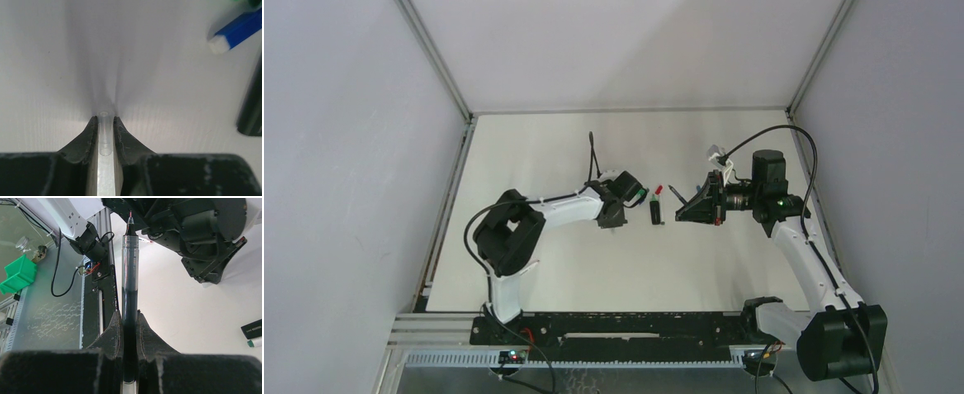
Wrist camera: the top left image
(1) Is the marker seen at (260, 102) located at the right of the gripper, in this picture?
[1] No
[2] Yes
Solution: 2
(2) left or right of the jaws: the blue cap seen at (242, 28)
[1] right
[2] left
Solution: 1
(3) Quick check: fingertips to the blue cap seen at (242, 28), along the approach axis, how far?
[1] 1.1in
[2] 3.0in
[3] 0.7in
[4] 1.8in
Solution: 1
